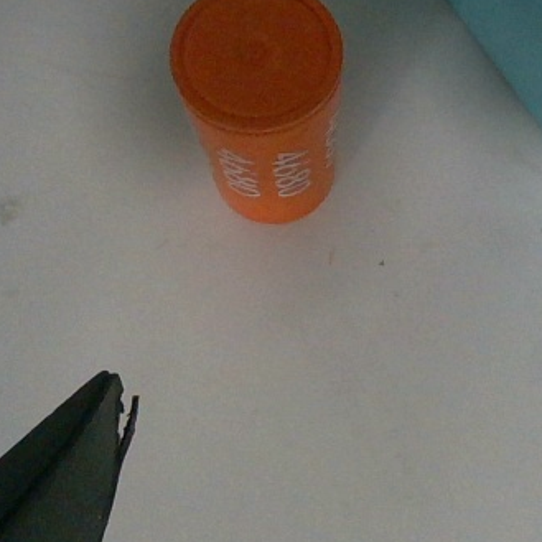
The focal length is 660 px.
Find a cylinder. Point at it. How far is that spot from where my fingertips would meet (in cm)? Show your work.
Where the fingertips would meet: at (360, 377), depth ≈ 10.0 cm
Cylinder: at (262, 99), depth ≈ 16.4 cm
Forward = object depth − fingertip depth = 16.4 − 10.0 = 6.4 cm
Right of the fingertips ≈ -1.9 cm
Down from the fingertips ≈ -5.5 cm
Distance = √(forward² + right² + down²) = √(6.4² + (-1.9)² + (-5.5)²) = 8.6 cm
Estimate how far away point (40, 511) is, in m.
0.07
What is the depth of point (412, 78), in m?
0.25
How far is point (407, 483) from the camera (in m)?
0.21
